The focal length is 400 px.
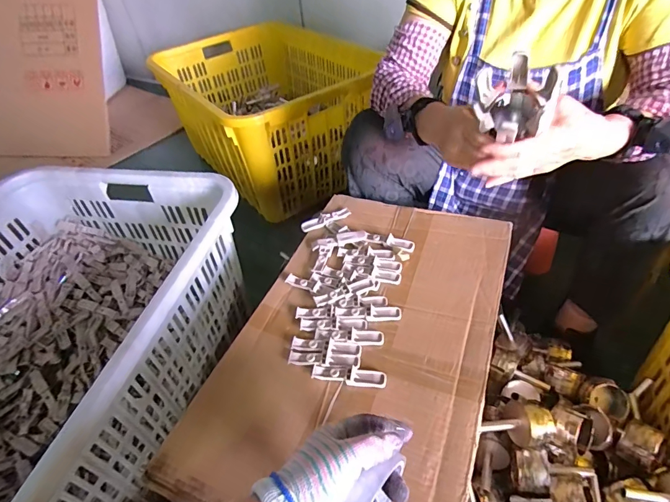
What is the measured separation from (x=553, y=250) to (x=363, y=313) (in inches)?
27.74

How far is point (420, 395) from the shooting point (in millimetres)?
513

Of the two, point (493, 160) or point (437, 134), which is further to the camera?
point (437, 134)

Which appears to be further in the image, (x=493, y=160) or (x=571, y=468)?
(x=571, y=468)

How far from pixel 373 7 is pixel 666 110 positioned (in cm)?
148.4

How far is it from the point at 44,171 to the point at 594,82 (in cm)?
115.3

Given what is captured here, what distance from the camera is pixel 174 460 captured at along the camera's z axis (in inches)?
18.77

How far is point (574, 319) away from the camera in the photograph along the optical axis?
811 millimetres

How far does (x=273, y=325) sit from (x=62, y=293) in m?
0.645

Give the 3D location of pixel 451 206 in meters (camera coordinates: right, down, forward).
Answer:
(0.253, -0.098, 0.873)

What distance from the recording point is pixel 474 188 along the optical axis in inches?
33.21

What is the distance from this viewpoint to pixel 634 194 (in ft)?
1.919

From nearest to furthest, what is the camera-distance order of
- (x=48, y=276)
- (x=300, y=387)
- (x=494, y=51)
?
(x=300, y=387), (x=494, y=51), (x=48, y=276)

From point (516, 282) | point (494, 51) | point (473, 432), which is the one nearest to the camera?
point (473, 432)

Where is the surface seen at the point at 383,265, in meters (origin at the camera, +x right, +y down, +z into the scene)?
(0.081, 0.024, 0.673)

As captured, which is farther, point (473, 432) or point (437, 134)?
point (437, 134)

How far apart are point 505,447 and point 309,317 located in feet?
1.180

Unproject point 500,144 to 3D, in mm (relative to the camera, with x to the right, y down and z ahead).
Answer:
(204, -131, 496)

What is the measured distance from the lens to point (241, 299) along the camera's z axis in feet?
3.066

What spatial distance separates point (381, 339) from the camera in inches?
22.86

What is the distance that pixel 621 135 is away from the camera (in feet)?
1.705

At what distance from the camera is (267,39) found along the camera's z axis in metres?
1.736

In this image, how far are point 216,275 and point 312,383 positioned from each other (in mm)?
357
